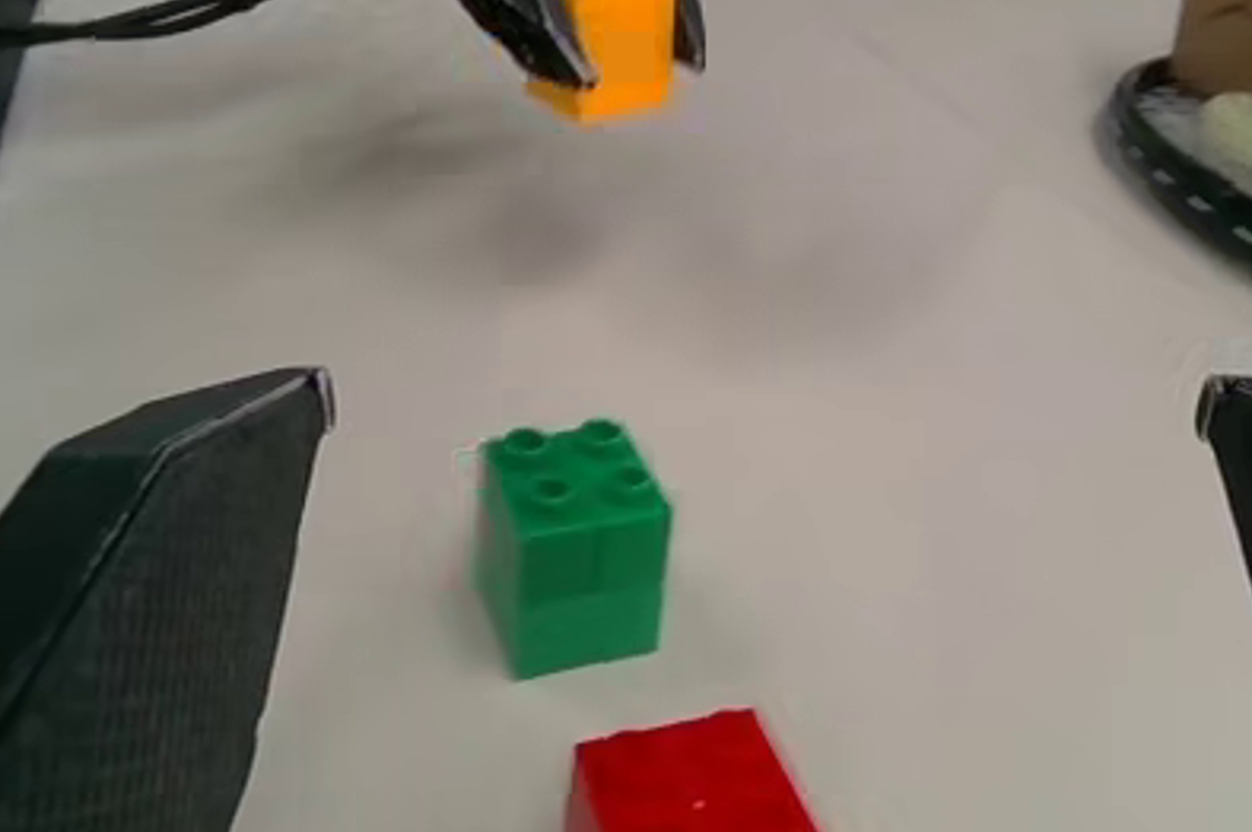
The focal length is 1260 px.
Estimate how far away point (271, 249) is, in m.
0.38
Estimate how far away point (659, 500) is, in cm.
24.0
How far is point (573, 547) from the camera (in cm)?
23.3
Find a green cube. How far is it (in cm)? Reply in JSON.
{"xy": [573, 512], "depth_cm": 23.4}
